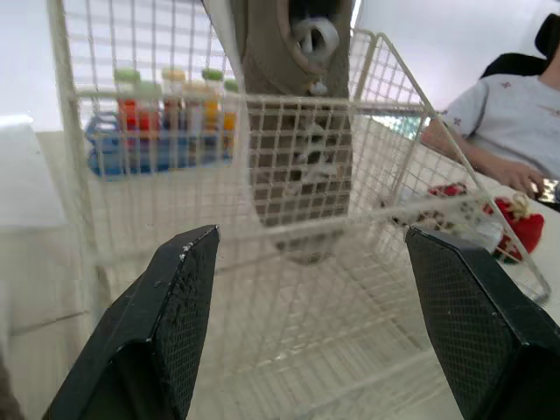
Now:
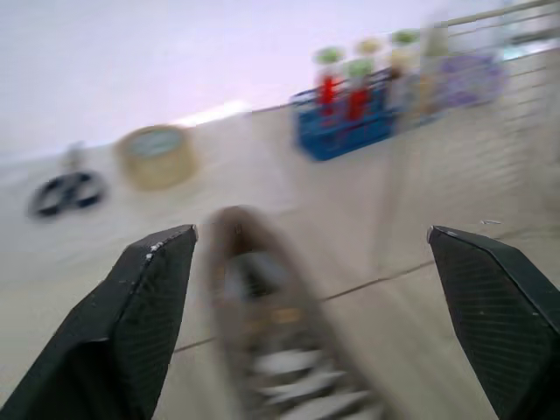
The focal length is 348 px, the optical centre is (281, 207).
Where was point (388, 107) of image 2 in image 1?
[193, 134]
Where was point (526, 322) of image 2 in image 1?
on the gripper
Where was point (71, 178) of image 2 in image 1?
out of view
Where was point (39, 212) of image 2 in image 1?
out of view
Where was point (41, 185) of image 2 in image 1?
out of view
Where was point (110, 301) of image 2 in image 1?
on the gripper
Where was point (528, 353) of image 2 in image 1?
on the gripper
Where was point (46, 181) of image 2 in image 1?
out of view
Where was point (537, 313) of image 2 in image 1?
on the gripper
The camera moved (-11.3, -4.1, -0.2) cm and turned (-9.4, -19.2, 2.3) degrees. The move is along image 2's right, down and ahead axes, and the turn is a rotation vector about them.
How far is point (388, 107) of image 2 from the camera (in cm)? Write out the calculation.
In image 1: (193, 134)
Lens distortion: small
Without the rotation = (193, 134) rotated by (9.4, 19.2, -2.3) degrees = (306, 76)
Parallax in x = 306 - 388 = -82 px
Pixels from centre = 306 - 281 = 25 px
Depth = (focal length * move right - pixels from centre * move ahead) / parallax = (348 * (-11.3) - 25 * (-0.2)) / (-82) = (-3932.4 - (-5)) / (-82) = -3927.4 / (-82) = 47.9 cm
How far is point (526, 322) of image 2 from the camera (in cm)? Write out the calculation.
In image 1: it moves with the camera, so can't triangulate
Estimated depth: about 6.1 cm
